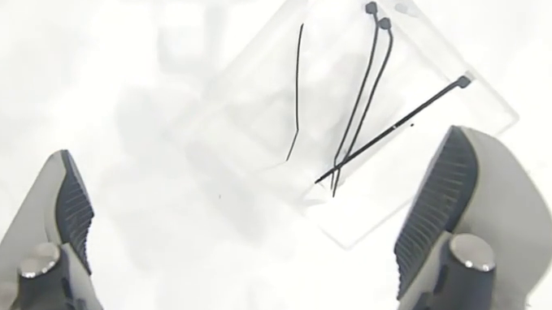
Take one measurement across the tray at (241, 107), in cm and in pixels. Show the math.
Physical size ≈ 11.8 cm
Edges: (263, 183), (435, 26)
Apparent size = sqrt((435 - 263)^2 + (183 - 26)^2) = 233 px
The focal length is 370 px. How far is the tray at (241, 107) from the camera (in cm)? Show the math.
Depth = focal length * physical size / apparent size = 370 * 11.8 / 233 = 18.7 cm
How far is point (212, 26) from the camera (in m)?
0.173
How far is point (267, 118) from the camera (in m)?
0.191
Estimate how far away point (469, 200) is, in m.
0.082
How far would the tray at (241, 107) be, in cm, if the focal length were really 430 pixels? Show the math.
Depth = focal length * physical size / apparent size = 430 * 11.8 / 233 = 21.8 cm
